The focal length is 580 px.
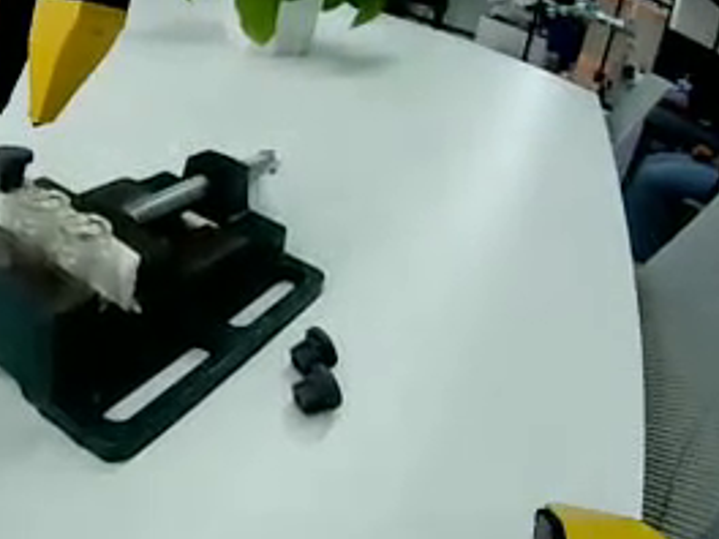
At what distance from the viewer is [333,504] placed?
17.9 cm

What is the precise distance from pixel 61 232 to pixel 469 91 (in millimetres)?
852

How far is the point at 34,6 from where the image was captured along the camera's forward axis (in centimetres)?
16.3

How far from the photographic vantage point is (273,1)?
2.320ft

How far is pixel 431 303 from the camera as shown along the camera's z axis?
30.7 centimetres

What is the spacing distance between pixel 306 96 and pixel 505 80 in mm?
753

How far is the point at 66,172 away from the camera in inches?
12.43

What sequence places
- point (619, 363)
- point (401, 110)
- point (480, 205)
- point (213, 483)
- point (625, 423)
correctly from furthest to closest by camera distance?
point (401, 110), point (480, 205), point (619, 363), point (625, 423), point (213, 483)

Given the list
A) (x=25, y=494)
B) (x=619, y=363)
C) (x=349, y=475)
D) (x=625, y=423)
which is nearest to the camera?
(x=25, y=494)

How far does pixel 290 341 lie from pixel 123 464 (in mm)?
95

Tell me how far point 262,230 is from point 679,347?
0.927 ft

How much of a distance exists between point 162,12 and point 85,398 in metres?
0.95

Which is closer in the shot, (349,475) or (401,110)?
(349,475)

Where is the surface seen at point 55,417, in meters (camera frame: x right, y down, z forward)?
(-0.096, 0.049, 0.163)

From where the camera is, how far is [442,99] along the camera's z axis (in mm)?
796

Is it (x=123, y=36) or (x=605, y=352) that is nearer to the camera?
(x=605, y=352)

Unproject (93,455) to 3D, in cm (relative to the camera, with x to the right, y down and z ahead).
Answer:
(-8.1, 6.0, 16.1)

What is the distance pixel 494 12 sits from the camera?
536.7 cm

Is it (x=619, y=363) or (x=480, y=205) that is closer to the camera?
(x=619, y=363)

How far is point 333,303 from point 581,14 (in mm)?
5898

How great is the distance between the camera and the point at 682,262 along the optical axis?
404mm

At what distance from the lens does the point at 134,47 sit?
64.1 centimetres

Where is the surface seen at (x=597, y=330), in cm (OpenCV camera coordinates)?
(15.2, 3.7, 34.1)
